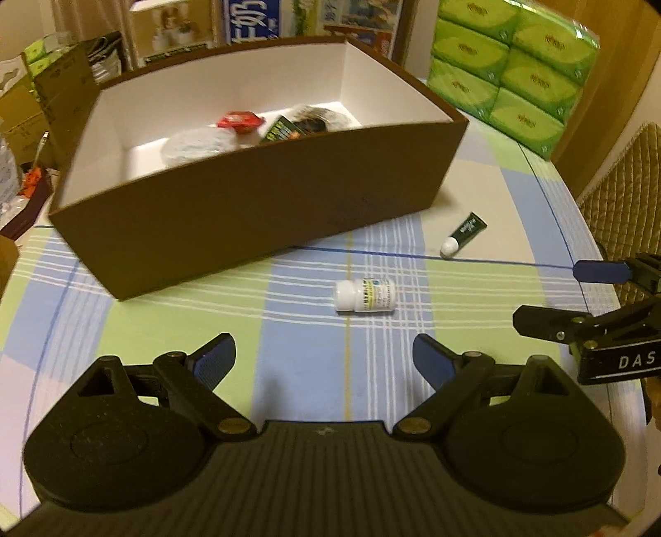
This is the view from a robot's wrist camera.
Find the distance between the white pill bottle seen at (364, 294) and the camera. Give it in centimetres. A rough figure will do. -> 23 centimetres or so.
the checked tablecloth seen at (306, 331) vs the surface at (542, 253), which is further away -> I'd go with the surface at (542, 253).
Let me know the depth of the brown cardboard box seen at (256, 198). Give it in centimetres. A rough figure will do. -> It's roughly 21 centimetres from the lens.
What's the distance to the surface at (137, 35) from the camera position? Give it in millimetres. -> Close to 313 millimetres.
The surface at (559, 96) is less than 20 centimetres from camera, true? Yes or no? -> no
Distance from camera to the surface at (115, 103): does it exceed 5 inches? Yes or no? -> yes
